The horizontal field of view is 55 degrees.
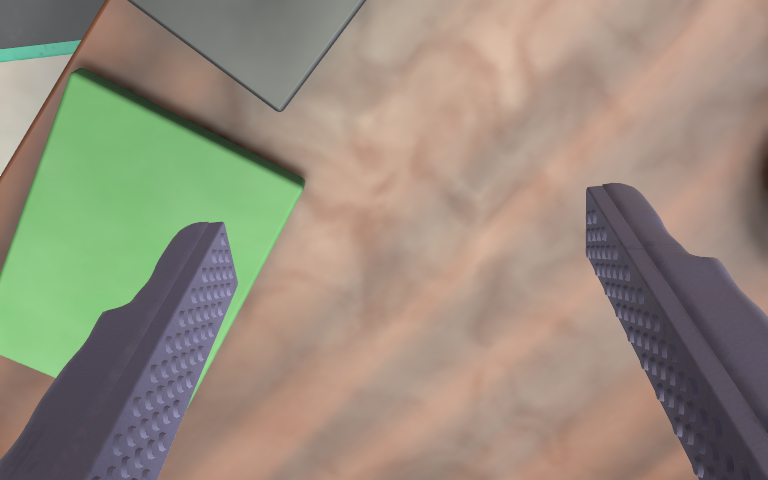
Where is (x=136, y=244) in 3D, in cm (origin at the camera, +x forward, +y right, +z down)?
(28.1, -9.5, 0.2)

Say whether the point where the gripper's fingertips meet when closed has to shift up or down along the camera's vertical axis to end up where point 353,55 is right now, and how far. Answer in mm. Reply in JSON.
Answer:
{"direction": "up", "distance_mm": 64}

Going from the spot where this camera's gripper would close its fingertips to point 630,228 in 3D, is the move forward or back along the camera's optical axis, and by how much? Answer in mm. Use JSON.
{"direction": "back", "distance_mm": 28}

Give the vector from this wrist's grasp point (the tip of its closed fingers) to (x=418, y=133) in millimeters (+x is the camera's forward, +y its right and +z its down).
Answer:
(101, 8, -38)

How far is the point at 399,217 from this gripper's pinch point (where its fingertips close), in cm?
11.7

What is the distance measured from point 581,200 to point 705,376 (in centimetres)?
18.7

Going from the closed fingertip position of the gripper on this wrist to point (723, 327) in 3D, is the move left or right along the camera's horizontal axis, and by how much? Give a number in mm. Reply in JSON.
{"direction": "right", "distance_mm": 44}

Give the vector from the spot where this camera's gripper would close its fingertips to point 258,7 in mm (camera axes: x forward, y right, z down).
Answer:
(69, -46, -75)

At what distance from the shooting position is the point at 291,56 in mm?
244

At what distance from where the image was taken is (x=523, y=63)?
0.257 metres

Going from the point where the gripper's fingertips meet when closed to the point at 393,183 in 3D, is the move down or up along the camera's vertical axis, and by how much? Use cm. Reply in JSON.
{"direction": "up", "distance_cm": 2.1}

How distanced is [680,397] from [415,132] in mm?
176

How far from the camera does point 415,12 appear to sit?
0.251 metres

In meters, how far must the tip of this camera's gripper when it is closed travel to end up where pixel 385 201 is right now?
0.114

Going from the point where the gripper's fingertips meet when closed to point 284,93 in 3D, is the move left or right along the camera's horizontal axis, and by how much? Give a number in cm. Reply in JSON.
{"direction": "left", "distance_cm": 3.9}

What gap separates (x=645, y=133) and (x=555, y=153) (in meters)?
0.033

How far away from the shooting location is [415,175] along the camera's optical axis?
0.277 m

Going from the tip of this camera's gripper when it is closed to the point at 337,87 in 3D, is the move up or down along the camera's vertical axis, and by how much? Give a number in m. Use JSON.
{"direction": "up", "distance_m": 0.054}

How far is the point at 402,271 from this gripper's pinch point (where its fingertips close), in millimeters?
127

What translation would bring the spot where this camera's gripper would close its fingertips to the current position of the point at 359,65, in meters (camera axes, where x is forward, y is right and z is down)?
(0.091, -0.014, -0.061)
